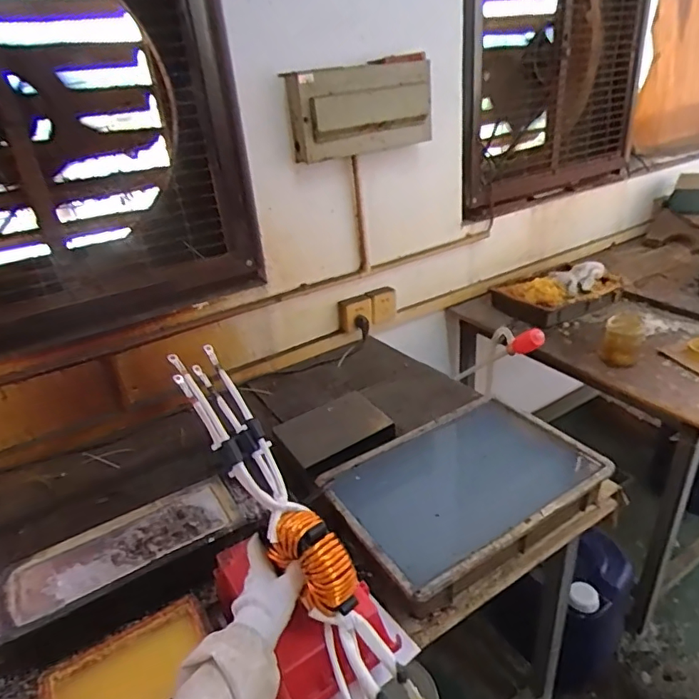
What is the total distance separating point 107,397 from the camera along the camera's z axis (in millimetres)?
1219

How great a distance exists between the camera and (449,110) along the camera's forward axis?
53.97 inches

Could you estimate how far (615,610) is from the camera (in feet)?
4.903

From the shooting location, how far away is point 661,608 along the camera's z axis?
1.514 meters

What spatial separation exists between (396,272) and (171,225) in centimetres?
65.7

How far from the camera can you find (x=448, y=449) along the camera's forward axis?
962mm

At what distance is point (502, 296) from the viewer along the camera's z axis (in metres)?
1.628

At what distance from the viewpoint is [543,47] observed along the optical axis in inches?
64.62

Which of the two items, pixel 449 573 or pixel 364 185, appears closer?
pixel 449 573

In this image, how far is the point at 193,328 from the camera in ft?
4.133

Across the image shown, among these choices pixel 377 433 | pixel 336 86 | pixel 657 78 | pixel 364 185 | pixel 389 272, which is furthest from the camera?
pixel 657 78

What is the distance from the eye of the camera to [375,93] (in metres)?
1.266

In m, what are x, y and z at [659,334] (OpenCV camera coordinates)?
(0.863, -0.041, 1.463)

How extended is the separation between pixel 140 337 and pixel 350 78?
0.773 meters

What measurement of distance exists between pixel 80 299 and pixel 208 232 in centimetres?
31.2

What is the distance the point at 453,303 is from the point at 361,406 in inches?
29.26

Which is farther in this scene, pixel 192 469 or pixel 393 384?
pixel 393 384

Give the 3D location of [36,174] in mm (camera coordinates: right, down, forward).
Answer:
(-679, -380, 1141)

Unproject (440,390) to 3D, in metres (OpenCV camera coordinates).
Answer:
(0.222, 0.100, 1.281)

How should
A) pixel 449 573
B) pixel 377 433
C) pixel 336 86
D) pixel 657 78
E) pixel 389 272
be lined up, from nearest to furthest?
pixel 449 573 < pixel 377 433 < pixel 336 86 < pixel 389 272 < pixel 657 78

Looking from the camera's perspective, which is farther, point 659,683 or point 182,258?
point 659,683

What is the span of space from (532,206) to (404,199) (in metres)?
0.570

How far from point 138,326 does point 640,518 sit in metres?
1.668
